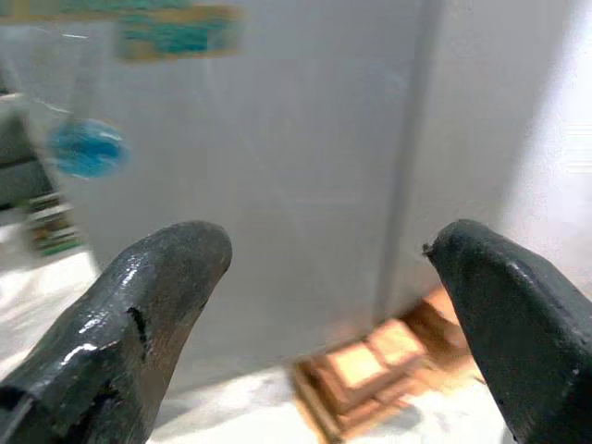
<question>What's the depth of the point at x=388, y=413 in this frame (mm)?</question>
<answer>Roughly 835 mm.</answer>
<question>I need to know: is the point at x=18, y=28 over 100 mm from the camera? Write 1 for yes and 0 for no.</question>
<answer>1</answer>
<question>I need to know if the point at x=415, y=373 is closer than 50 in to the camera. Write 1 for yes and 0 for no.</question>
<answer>1</answer>
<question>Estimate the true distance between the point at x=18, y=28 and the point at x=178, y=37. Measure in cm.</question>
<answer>Roughly 12.4 cm.</answer>
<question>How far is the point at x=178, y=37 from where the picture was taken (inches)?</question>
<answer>Roughly 13.8 in.</answer>
